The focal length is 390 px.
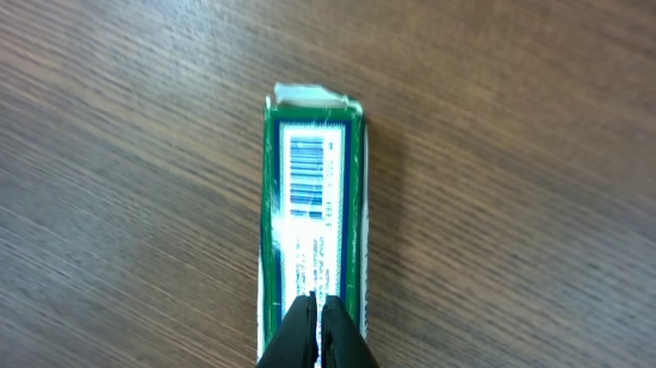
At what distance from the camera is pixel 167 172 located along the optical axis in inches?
5.71

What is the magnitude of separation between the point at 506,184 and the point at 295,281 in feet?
0.256

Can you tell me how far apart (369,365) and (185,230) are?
0.347 ft

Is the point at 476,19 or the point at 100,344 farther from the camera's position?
the point at 100,344

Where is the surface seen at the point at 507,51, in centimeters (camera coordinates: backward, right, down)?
(-12.6, 5.9, -4.3)

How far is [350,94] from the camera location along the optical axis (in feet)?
0.438

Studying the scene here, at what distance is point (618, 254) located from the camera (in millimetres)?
131

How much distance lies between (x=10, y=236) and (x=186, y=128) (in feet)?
0.302

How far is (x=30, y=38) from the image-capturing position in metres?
0.143

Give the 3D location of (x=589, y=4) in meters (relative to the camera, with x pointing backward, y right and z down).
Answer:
(-0.121, 0.083, -0.057)

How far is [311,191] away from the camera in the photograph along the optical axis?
0.106 m

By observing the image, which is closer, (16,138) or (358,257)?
(358,257)

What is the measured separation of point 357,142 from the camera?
10.3 cm

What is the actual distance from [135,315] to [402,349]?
106 millimetres

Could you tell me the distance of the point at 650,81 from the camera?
0.403 feet

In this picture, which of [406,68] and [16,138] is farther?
[16,138]

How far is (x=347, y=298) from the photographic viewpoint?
111mm
